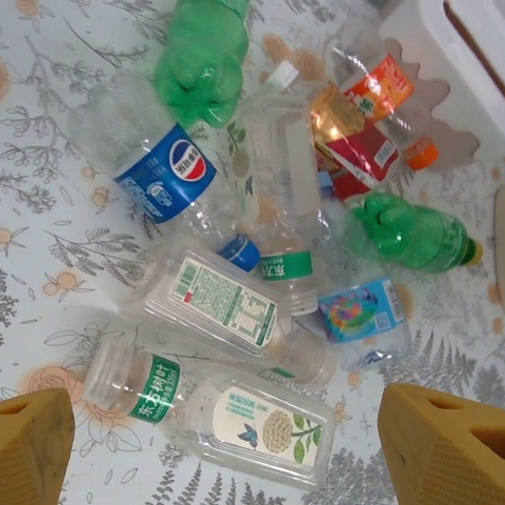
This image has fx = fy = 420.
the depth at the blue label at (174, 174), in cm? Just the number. 25.4
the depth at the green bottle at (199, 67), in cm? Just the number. 26.8
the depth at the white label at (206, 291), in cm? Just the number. 25.1
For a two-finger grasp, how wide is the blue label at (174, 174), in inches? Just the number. 2.0
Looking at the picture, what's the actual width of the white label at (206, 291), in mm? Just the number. 28
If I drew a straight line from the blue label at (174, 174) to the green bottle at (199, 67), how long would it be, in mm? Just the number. 75
